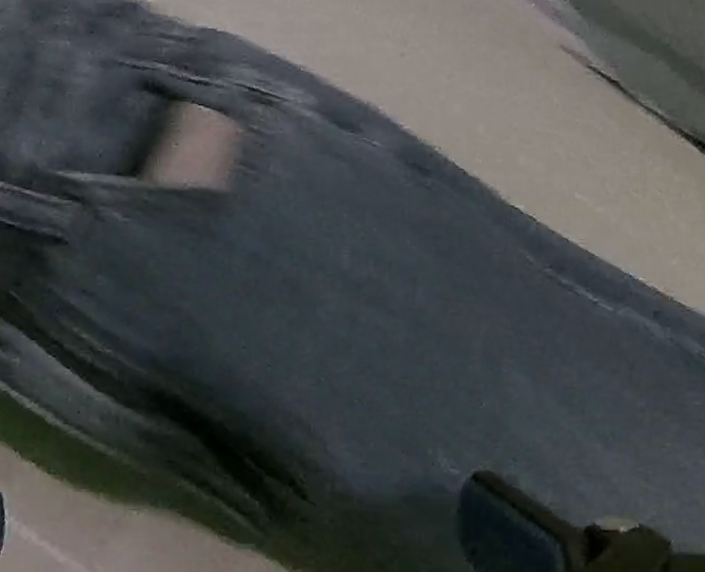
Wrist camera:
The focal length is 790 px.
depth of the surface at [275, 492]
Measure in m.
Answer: Looks like 0.250 m.
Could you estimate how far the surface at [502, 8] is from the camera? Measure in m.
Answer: The camera is 0.570 m from the surface at [502, 8].
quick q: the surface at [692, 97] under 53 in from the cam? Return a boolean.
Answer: True
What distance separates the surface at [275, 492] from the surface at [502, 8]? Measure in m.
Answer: approx 0.450 m
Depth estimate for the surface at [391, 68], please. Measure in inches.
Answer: The depth is 18.2 in.
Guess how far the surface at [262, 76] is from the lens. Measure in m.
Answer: 0.334 m from the camera.
